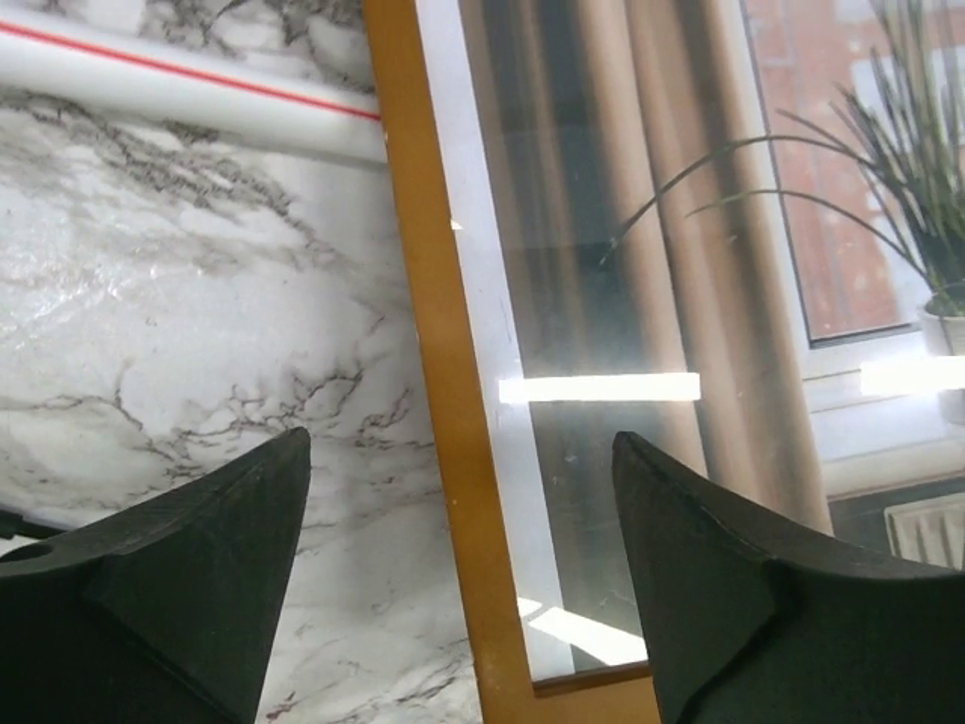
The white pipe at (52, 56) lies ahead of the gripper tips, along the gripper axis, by 12 cm.
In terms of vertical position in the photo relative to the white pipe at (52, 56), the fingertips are further down.
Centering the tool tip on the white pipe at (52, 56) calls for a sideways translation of 13 cm to the left.
